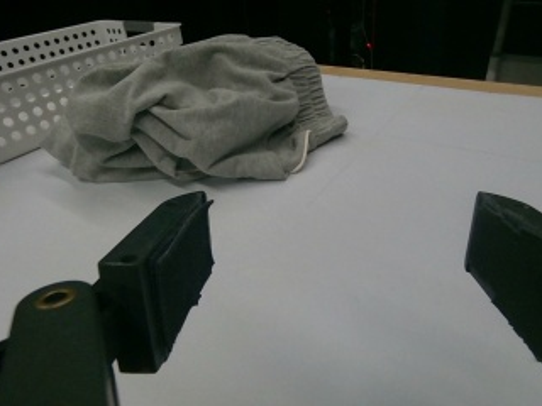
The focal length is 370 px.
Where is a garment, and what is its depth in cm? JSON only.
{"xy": [197, 109], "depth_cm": 28.3}
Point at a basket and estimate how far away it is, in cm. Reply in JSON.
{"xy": [27, 76], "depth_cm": 37.7}
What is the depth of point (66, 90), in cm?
40.8
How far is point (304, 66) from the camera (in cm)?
36.0
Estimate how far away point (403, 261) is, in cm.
22.6
